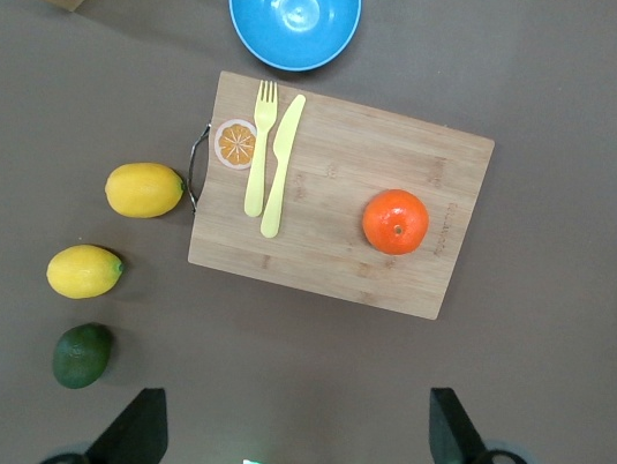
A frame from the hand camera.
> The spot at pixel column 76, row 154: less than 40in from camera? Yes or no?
yes
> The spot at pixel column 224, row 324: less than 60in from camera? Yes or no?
yes
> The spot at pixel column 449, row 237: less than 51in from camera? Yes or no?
yes
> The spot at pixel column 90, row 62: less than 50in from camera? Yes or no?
yes
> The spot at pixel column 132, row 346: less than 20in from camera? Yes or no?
no
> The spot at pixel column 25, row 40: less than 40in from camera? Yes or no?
yes
